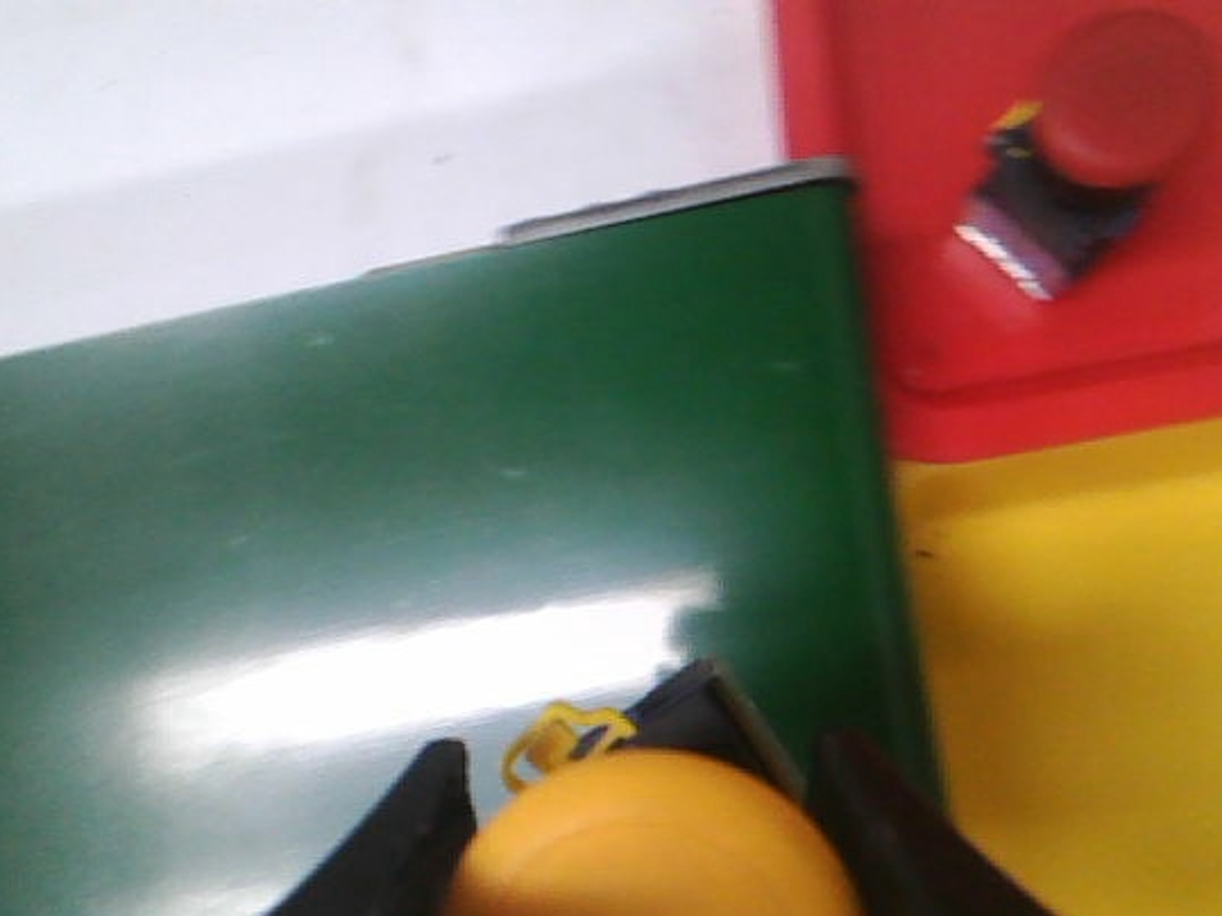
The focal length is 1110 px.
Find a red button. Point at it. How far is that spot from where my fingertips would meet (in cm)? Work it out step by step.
Where the fingertips would meet: pixel (664, 824), depth: about 11.7 cm
Red button: pixel (1130, 85), depth: about 23.7 cm
Ahead = object depth - fingertip depth = 23.7 - 11.7 = 12.0 cm
Right of the fingertips: about 10.1 cm
Down from the fingertips: about -12.3 cm
Total distance = sqrt(ahead^2 + right^2 + down^2) = sqrt(12.0^2 + 10.1^2 + (-12.3)^2) = 19.9 cm
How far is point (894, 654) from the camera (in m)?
0.236
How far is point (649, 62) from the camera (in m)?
0.330
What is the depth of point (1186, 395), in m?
0.272
